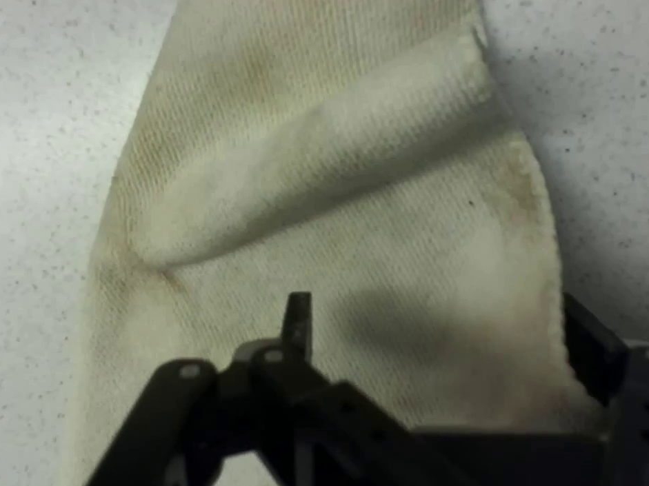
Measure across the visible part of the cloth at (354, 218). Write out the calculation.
Physical span ~ 16.7 cm
Opposite edges: (92, 251), (547, 194)
Apparent span = sqrt((547 - 92)**2 + (251 - 194)**2) = 459 px
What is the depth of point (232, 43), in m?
0.171
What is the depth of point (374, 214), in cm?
17.5
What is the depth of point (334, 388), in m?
0.099
